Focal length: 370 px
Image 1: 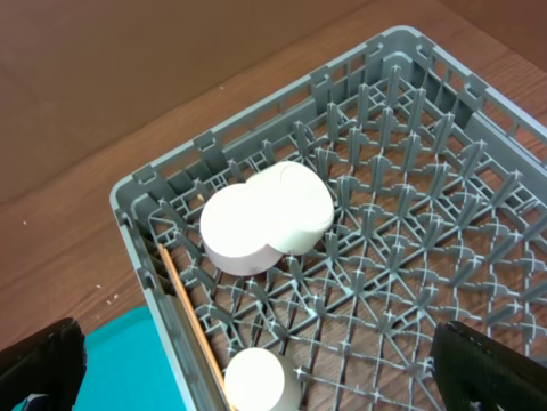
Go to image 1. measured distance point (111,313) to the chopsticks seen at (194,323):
147 mm.
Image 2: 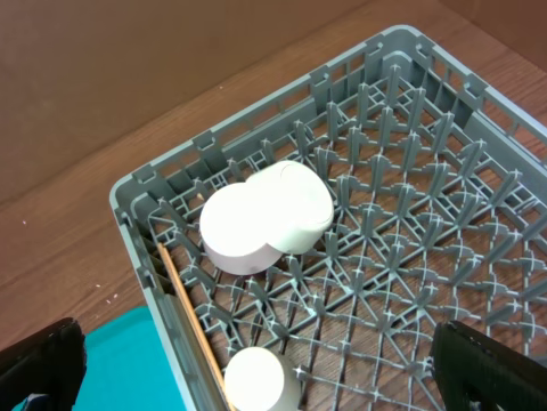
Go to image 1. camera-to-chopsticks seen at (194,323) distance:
462 mm.
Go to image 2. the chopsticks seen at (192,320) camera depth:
467 mm.
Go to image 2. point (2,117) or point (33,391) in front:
Point (33,391).
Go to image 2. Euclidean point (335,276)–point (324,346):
85 mm.
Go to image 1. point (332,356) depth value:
442 mm.
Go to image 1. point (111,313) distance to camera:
522 mm.
